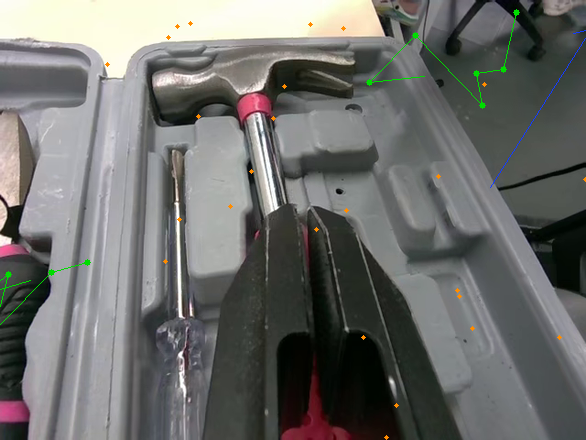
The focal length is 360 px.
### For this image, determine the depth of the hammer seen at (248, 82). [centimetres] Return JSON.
{"value_cm": 13.8}

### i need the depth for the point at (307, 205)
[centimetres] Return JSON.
{"value_cm": 12.0}

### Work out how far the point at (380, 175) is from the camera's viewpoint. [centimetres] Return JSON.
{"value_cm": 13.2}

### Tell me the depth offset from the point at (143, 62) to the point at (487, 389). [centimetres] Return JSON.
{"value_cm": -4.7}

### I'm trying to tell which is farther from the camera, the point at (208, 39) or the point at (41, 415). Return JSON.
{"value": "point at (208, 39)"}

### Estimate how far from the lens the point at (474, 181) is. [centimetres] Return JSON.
{"value_cm": 12.8}

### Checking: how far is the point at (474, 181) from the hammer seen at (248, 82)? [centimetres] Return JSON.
{"value_cm": 9.3}

